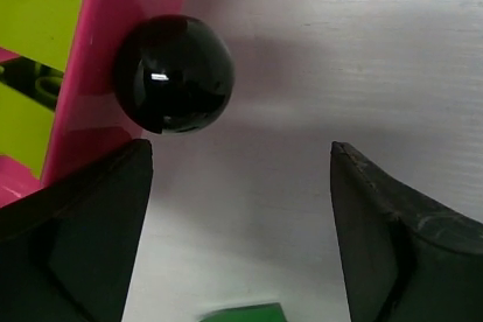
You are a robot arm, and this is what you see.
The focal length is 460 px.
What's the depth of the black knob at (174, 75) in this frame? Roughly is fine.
Approximately 11 centimeters
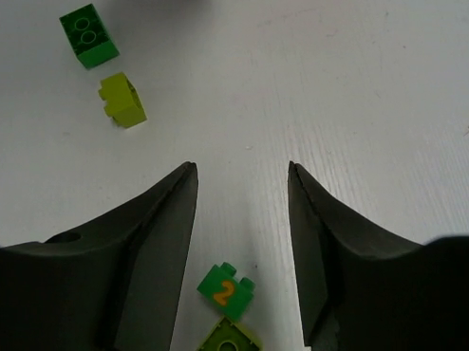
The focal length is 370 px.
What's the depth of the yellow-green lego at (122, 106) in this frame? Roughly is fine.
Approximately 28 centimeters
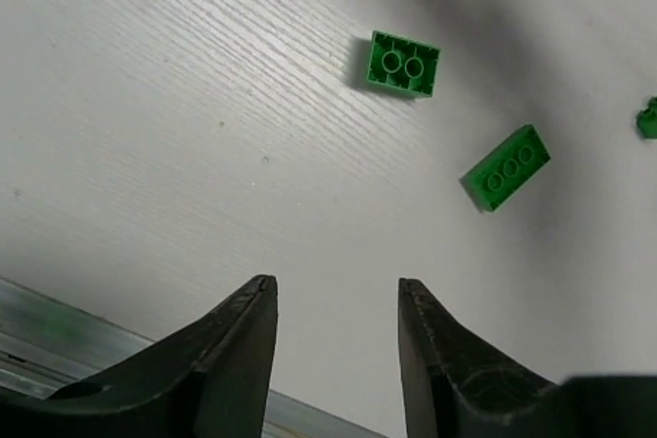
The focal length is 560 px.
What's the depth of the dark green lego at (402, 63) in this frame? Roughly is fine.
Approximately 36 centimeters
